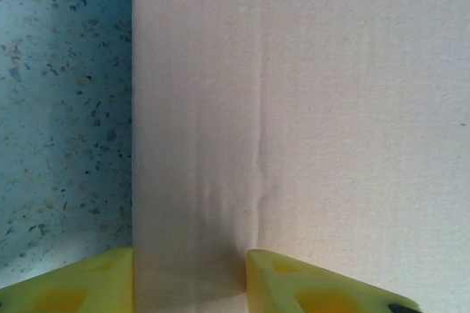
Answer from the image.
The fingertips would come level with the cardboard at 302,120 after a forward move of 2 cm.
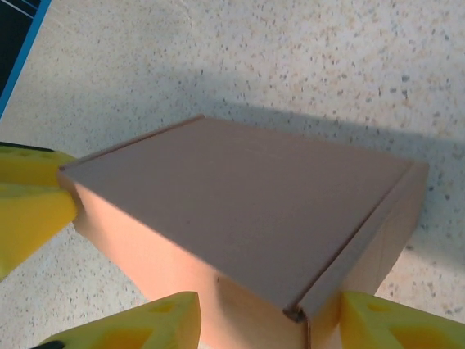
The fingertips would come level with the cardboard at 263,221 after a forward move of 2 cm.
